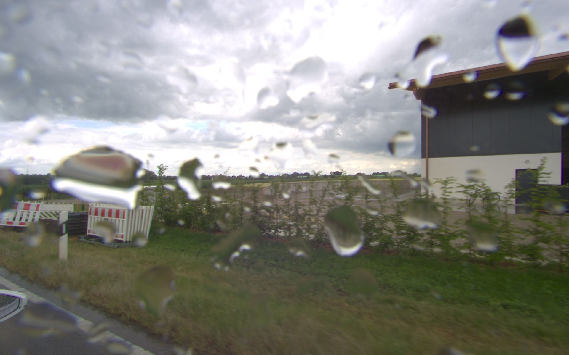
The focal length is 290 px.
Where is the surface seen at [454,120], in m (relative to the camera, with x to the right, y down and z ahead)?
(11.57, -4.11, 19.87)

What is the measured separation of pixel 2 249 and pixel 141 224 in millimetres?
3183

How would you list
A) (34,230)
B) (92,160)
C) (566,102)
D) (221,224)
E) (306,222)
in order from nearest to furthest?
(306,222), (221,224), (34,230), (566,102), (92,160)

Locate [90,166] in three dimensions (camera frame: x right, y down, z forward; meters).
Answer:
(-13.54, -1.13, 20.26)

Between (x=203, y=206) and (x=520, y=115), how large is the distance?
64.9 ft

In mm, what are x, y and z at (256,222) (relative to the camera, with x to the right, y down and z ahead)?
(-809, 1098, 8394)

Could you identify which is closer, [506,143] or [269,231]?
[269,231]

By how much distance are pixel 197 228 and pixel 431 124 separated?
17.9 m

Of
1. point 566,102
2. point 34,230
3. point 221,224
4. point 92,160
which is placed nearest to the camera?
point 221,224

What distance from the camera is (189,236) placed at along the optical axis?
9.24m

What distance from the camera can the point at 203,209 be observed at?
9932 mm

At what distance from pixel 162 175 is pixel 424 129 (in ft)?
58.9

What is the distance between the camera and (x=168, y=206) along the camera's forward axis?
10668 mm

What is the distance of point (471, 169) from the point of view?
1942 cm

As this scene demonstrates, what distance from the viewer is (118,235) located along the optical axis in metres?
8.68

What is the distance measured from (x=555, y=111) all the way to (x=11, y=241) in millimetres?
25468

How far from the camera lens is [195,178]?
991 centimetres

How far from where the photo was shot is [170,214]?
1052 cm

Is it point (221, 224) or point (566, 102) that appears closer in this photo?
point (221, 224)

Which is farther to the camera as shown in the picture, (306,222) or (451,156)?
(451,156)

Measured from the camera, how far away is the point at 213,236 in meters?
8.93

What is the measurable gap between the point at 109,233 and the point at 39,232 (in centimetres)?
420

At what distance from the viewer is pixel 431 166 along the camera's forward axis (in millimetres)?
20697
